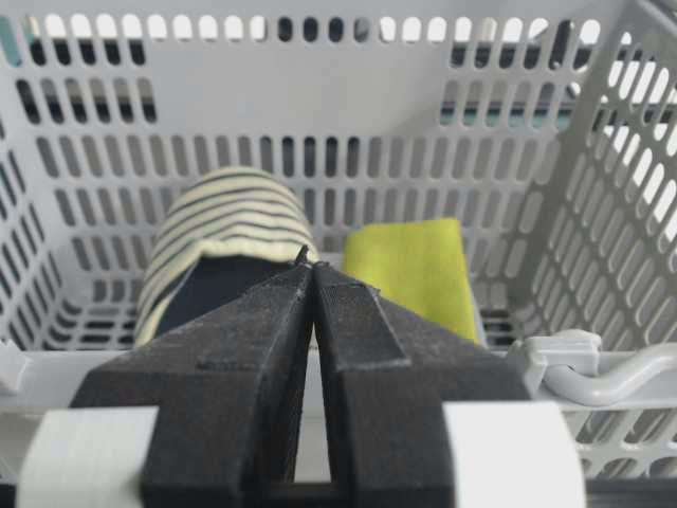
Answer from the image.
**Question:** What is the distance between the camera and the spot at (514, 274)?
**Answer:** 53.0 cm

